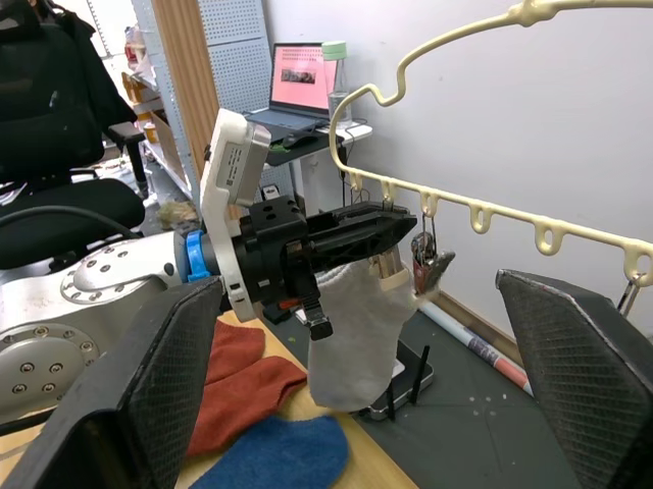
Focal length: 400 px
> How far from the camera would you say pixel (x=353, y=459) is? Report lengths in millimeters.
Approx. 365 millimeters.
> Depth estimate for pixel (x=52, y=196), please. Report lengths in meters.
Approx. 1.350 meters.
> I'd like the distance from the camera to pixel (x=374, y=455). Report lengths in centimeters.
Approx. 36.6 centimeters.
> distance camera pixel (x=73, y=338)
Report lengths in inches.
Approx. 8.3 inches.
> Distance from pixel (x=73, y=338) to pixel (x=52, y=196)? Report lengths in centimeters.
Approx. 141.2 centimeters.
